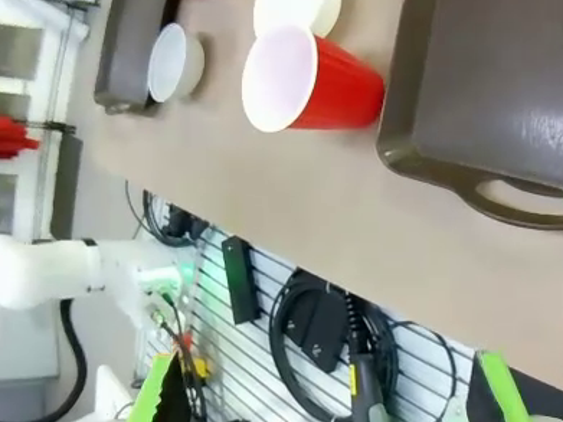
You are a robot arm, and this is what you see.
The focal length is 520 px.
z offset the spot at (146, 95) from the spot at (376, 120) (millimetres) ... 385
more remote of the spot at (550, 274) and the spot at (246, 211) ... spot at (246, 211)
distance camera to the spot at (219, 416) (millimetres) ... 950
